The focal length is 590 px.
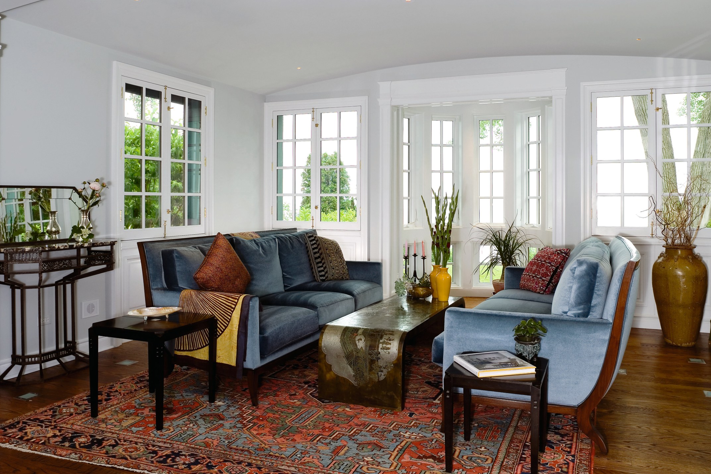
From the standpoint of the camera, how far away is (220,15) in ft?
13.9

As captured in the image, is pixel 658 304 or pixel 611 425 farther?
pixel 658 304

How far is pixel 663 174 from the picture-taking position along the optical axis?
539 centimetres

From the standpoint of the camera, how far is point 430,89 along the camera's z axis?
6019mm

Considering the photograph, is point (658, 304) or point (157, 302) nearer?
point (157, 302)

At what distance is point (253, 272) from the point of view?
449 centimetres

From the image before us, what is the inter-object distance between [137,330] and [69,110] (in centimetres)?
232

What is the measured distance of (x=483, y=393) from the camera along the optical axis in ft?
9.29

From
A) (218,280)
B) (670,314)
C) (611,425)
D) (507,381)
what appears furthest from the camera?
(670,314)

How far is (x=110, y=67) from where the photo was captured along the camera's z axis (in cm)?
481

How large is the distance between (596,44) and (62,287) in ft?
15.6

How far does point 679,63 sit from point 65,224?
5.34 meters

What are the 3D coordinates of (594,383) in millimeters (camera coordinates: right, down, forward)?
(1097, 671, 2680)

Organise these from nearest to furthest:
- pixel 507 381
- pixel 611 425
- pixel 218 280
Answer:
1. pixel 507 381
2. pixel 611 425
3. pixel 218 280

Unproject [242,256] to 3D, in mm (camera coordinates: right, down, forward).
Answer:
(-858, 149, 4489)

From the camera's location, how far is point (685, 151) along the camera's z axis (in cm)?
534

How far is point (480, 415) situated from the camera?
3.23 meters

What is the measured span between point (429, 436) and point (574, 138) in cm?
371

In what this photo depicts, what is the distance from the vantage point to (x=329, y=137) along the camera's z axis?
6524 mm

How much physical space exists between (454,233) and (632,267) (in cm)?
501

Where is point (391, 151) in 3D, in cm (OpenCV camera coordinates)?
(39, -92, 631)

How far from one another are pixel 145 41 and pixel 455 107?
4148mm

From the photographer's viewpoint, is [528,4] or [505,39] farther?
[505,39]
